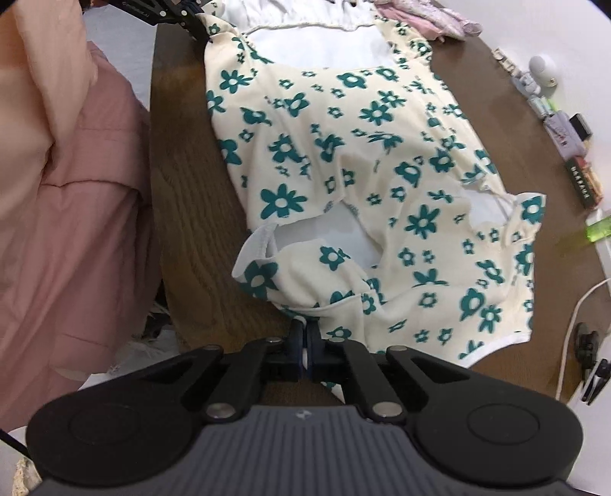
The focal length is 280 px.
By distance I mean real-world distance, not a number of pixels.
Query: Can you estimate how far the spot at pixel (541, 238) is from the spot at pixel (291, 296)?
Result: ~34.6 cm
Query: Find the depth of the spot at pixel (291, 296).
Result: ~14.0 cm
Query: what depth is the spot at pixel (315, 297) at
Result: ~14.4 cm
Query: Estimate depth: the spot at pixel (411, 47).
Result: ~30.8 cm
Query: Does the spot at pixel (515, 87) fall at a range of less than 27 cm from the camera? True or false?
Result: false
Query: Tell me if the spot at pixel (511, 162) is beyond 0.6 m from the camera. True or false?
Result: false
